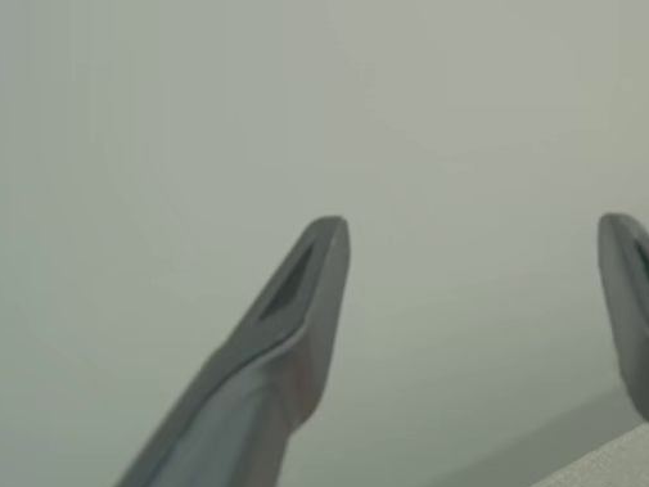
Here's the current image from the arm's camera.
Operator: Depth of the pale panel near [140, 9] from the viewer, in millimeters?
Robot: 407 mm
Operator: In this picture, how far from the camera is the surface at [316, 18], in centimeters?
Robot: 42.7 cm
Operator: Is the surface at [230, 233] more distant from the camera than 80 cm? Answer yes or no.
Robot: No
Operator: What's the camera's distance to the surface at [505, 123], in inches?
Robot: 19.3 in
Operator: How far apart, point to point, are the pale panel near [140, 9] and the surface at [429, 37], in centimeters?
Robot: 19.4 cm
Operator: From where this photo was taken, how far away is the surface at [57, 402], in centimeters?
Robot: 52.3 cm
